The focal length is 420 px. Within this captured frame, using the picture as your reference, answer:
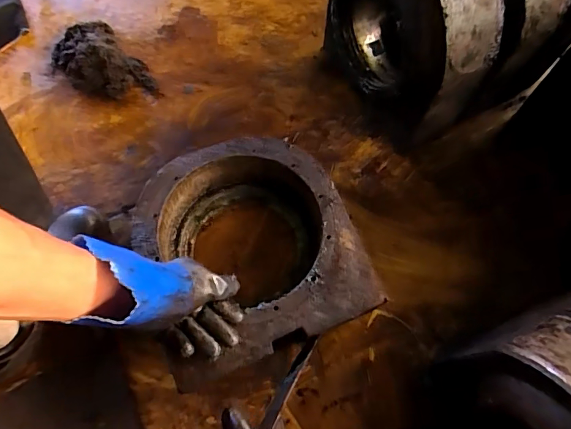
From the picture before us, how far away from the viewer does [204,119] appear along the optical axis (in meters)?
0.788

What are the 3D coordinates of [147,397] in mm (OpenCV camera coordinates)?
(-196, 261, 596)

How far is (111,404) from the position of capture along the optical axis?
0.595m

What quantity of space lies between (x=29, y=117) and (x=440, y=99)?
0.706 m

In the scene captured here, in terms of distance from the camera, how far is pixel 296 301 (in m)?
0.546

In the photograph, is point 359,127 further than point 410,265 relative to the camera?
Yes

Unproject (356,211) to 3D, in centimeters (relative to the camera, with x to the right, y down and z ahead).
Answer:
(12.4, -0.6, 72.7)

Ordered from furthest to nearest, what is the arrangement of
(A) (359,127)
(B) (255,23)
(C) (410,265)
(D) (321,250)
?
(B) (255,23) > (A) (359,127) > (C) (410,265) > (D) (321,250)

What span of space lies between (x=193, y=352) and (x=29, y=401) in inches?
11.56

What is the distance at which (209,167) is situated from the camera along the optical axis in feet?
2.049

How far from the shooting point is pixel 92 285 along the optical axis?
38.0 centimetres

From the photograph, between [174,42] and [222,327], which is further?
[174,42]

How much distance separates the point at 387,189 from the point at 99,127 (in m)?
0.534

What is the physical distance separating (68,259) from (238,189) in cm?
36.8

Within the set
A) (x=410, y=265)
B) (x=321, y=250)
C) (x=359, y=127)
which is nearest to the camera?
(x=321, y=250)

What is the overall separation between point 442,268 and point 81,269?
0.546 meters

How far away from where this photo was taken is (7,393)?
0.596m

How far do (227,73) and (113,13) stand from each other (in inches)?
11.04

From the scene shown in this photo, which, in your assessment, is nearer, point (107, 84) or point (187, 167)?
point (187, 167)

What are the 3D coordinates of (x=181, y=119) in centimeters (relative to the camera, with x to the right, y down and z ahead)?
(-19.7, -17.9, 78.7)

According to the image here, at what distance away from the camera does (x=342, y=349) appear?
0.633m

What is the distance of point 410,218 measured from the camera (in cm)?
72.1

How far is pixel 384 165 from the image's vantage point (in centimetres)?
75.6
